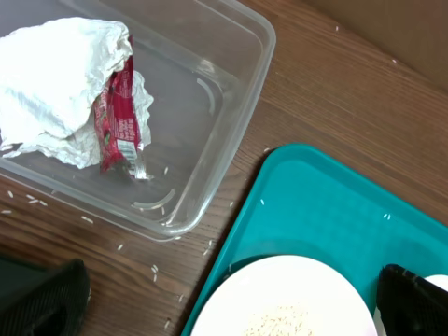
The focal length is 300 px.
(1) Quick question: does the white plate at pixel (284, 280) need to move left to line up with the motionless gripper?
Solution: Yes
(2) The teal tray at pixel (321, 220) is the goal: which vertical direction on screen gets the white plate at pixel (284, 280) there?
Solution: up
(3) Quick check: is the hand left or right of the teal tray at pixel (321, 220) in the frame?
Solution: left
(4) Is it true that advancing the gripper 0.19 meters would make its fingertips undershoot the white plate at pixel (284, 280)?
Solution: No
